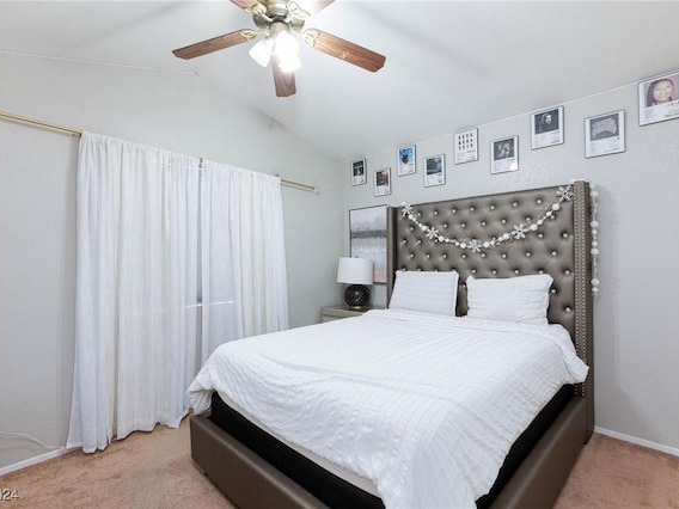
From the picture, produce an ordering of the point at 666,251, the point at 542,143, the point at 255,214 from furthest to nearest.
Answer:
1. the point at 255,214
2. the point at 542,143
3. the point at 666,251

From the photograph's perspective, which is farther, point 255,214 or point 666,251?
point 255,214

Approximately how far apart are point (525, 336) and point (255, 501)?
159 cm

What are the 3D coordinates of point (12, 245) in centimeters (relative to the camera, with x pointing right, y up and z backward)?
(-183, 5, -189)

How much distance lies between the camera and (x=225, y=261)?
280 centimetres

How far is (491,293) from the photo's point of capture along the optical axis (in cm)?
246

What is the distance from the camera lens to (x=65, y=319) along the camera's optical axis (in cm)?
207

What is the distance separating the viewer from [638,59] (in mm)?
1984

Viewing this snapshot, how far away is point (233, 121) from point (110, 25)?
42.5 inches

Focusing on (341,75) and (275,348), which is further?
(341,75)

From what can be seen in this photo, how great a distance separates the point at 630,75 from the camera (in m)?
2.11

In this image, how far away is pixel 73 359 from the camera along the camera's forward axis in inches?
82.6

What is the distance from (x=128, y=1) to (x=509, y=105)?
2503 millimetres

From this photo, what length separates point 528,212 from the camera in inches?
98.1

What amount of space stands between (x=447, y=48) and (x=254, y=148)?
5.82ft

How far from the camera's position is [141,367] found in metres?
2.33

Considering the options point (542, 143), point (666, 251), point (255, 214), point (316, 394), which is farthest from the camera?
point (255, 214)

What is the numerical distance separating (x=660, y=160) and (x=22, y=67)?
3777 millimetres

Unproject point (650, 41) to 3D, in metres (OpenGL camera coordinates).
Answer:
(1.66, 1.14, -1.87)

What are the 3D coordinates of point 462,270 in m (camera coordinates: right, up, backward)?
(0.99, -0.13, -2.81)

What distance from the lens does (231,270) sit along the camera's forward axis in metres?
2.84

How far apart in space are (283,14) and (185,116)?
4.78 feet

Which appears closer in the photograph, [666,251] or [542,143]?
[666,251]
